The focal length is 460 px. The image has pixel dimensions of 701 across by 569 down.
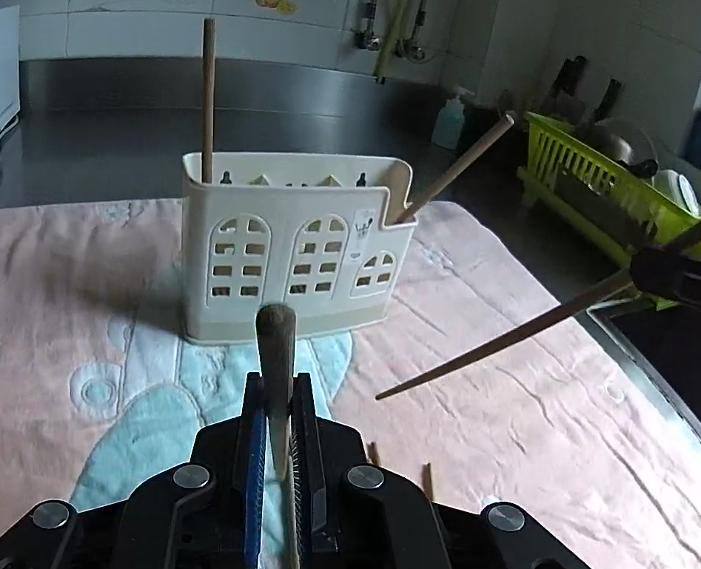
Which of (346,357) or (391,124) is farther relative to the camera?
(391,124)

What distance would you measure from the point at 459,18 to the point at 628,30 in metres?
0.472

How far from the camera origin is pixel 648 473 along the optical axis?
34.5 centimetres

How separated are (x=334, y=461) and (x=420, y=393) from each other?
0.996 ft

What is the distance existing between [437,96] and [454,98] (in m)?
0.141

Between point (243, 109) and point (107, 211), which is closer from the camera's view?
point (107, 211)

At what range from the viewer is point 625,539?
0.284m

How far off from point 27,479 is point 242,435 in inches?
9.37

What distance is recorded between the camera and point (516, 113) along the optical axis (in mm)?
1090

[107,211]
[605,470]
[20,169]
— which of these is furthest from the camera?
[20,169]

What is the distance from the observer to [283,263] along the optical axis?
345mm

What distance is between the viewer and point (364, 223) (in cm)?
35.5

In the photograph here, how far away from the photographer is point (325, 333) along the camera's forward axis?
0.409 meters

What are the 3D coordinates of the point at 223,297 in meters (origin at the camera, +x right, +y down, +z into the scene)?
(-0.098, 0.011, 0.345)

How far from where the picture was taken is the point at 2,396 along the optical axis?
0.837 feet

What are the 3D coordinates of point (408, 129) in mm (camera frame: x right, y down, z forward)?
(165, -416, 1190)

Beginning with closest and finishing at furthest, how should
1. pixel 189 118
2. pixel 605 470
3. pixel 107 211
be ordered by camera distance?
1. pixel 605 470
2. pixel 107 211
3. pixel 189 118

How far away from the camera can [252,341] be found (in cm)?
37.7

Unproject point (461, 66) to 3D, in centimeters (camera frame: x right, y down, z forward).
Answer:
(31.9, -58.3, 112.2)

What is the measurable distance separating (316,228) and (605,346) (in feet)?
1.439

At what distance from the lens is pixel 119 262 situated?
0.418m

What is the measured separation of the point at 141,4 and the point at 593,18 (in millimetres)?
1122

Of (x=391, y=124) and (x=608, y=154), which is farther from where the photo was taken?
(x=391, y=124)
